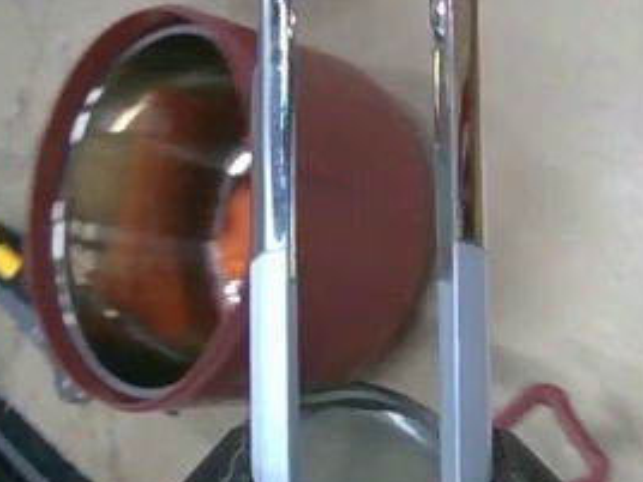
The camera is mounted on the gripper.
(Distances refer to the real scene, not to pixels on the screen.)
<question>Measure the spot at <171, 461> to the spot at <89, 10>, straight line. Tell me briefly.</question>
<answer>It comes to 25.6 cm.</answer>
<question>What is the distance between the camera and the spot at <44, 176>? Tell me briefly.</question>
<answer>It's about 42.4 cm away.</answer>
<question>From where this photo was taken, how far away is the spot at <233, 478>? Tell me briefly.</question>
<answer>The depth is 11.4 cm.</answer>
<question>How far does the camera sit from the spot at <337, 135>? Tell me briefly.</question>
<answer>The depth is 34.7 cm.</answer>
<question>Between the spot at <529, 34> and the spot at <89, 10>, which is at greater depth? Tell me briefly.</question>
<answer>The more distant is the spot at <89, 10>.</answer>
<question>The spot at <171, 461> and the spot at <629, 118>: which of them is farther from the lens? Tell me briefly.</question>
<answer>The spot at <171, 461>, by depth.</answer>
